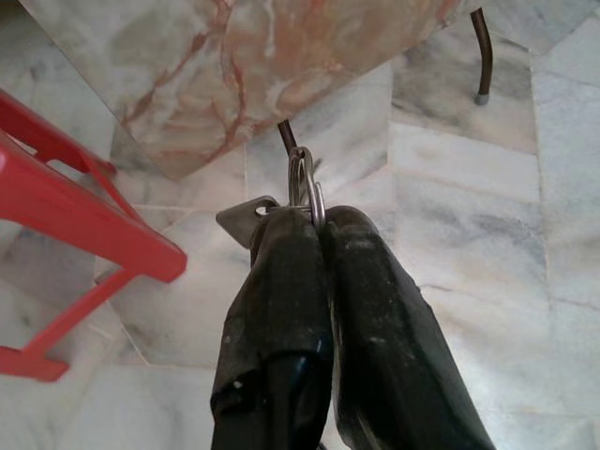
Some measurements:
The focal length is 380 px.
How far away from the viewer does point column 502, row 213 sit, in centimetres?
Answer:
76.6
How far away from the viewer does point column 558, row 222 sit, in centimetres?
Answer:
75.9
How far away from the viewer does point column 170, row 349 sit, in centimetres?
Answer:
71.2
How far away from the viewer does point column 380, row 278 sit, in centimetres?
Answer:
6.3
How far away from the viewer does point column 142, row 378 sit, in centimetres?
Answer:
69.6
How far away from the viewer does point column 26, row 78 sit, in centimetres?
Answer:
95.7
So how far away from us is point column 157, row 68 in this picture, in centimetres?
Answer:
38.5
